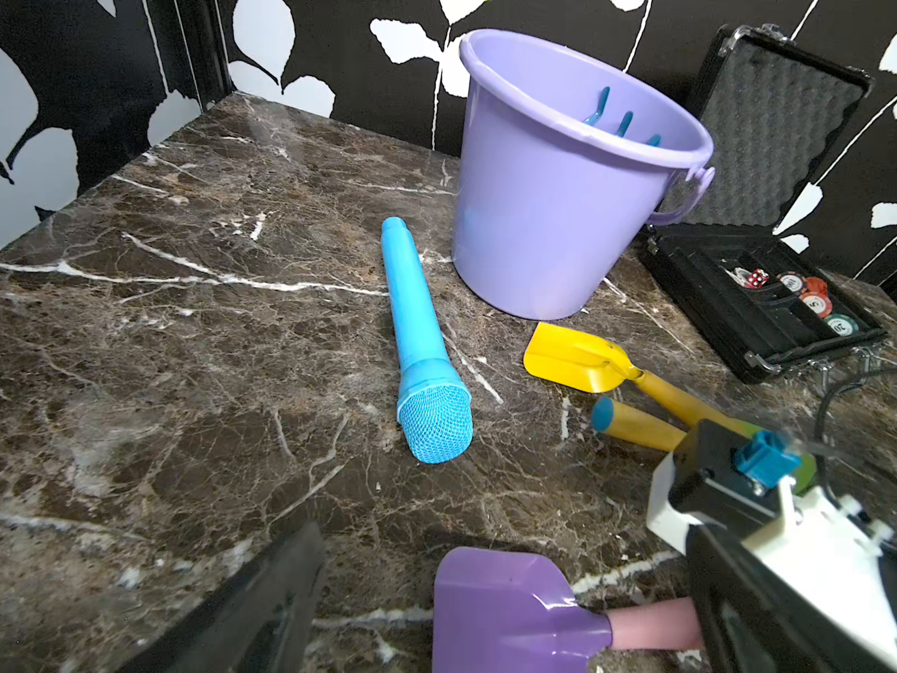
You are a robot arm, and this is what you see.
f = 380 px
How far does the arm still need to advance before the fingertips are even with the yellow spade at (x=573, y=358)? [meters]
0.214 meters.
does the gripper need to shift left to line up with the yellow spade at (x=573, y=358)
No.
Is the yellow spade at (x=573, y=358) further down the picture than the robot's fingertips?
No.
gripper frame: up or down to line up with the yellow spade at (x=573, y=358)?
Down.
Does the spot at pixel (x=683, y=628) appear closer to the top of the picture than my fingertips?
No.
